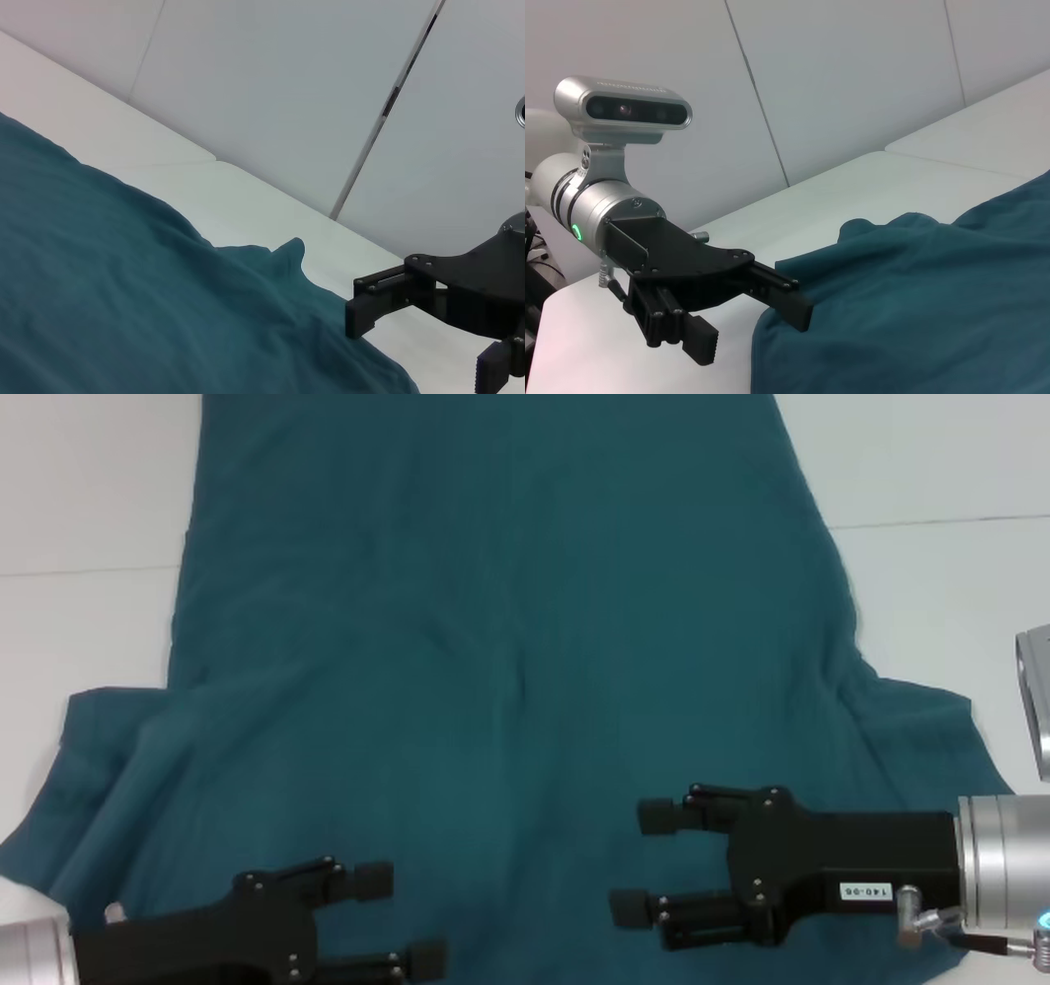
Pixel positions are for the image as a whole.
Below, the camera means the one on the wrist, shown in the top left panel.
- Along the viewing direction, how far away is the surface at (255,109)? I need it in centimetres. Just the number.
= 86.3
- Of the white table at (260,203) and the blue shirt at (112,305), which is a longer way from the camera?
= white table
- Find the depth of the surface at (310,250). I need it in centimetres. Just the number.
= 67.6
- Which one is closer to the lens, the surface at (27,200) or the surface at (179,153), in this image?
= surface at (27,200)
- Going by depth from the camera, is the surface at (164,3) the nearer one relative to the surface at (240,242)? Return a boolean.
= False
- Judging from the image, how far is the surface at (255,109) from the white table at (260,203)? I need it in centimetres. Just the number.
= 17.0
